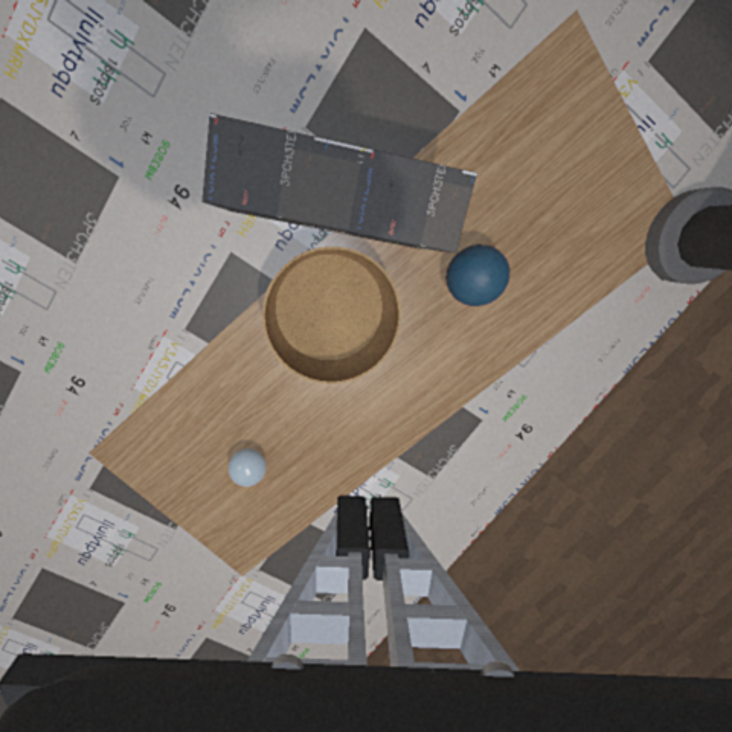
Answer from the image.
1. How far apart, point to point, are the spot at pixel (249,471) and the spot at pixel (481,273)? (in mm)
292 millimeters
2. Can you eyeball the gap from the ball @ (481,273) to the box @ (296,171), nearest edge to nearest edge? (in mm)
27 millimeters
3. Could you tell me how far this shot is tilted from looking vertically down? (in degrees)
19°
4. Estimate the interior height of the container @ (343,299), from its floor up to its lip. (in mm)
49 millimeters
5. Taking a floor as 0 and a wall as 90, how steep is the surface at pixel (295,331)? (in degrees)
0°
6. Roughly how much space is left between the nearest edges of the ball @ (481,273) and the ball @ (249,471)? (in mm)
253 millimeters
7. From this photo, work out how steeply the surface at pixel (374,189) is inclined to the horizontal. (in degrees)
0°
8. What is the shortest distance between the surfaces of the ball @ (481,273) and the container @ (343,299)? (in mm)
52 millimeters
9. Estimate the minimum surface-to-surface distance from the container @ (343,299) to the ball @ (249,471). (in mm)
108 millimeters
